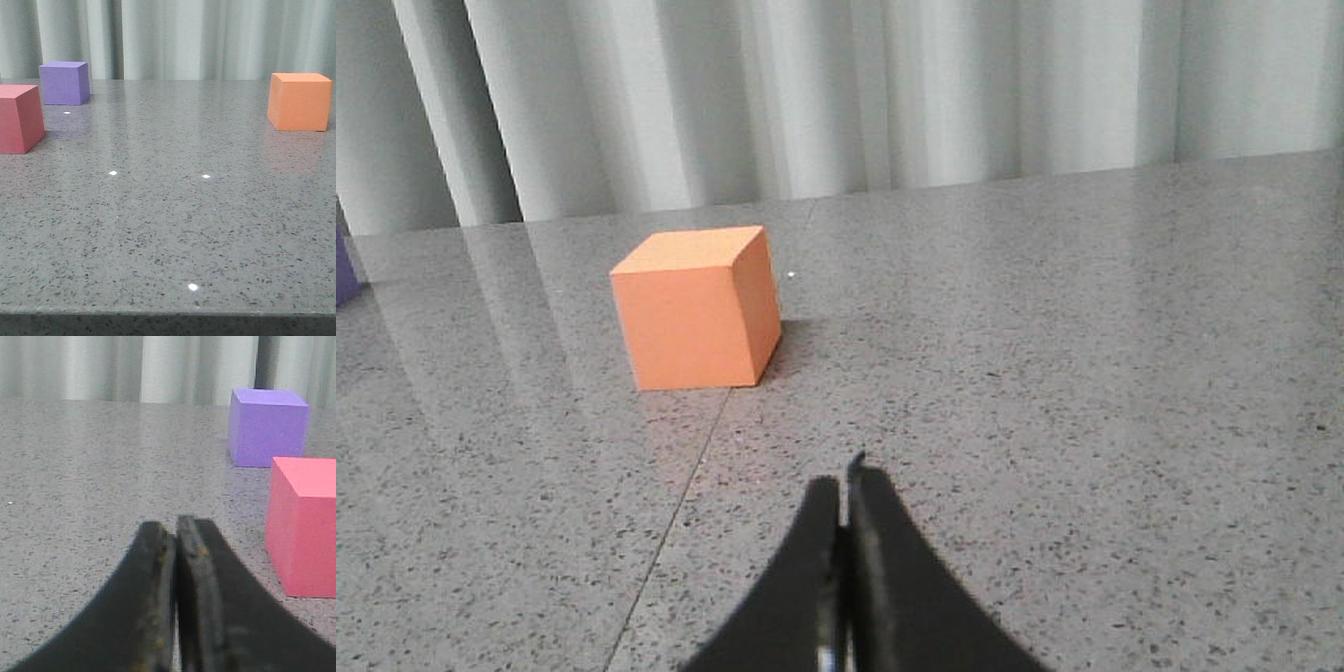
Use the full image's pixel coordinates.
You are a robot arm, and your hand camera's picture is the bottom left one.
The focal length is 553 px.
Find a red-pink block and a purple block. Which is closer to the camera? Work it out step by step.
Red-pink block: pixel (335, 527), depth ≈ 29.7 cm
Purple block: pixel (267, 427), depth ≈ 49.5 cm
Comparison: 29.7 < 49.5
Answer: red-pink block
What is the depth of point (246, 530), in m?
0.382
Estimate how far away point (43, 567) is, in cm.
32.2
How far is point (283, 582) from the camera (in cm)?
31.7
